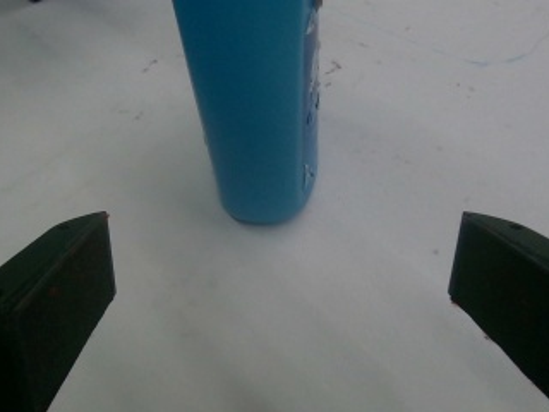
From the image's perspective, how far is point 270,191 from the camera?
0.699 feet

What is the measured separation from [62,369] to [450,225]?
211mm

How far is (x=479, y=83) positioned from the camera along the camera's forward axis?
0.952ft

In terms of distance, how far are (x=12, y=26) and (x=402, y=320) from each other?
0.542 m

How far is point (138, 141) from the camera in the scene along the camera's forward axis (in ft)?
0.977

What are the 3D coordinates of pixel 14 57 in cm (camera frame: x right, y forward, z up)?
(-29.6, 40.0, 16.9)

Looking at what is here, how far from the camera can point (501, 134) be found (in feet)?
0.852

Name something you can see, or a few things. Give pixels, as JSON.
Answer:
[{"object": "bottle", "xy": [256, 110]}]

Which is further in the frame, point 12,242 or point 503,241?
point 12,242

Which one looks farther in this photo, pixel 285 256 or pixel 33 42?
pixel 33 42

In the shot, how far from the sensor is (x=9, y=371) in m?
0.057

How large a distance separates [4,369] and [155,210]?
0.202 meters

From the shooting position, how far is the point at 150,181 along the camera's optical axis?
0.270 meters

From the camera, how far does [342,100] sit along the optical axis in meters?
0.296

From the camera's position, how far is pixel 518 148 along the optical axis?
0.252m

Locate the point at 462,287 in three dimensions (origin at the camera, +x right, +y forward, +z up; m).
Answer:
(0.047, 0.097, -0.021)

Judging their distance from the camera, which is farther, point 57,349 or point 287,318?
point 287,318

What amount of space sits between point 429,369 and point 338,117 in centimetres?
18.0
